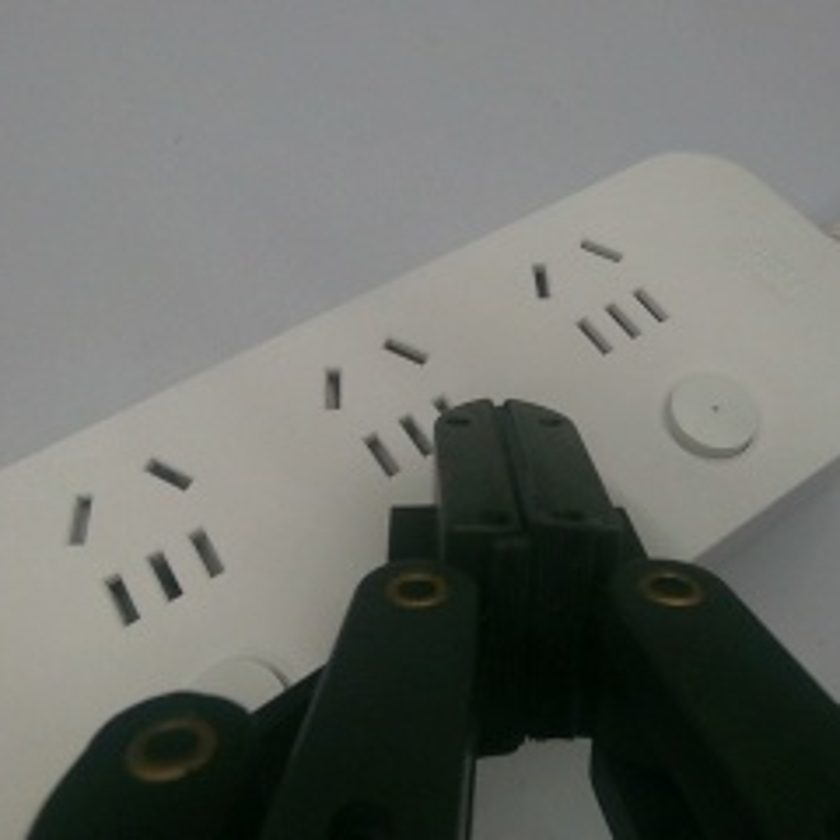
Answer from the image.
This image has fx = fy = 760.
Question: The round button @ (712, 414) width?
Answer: Around 1.5 cm across.

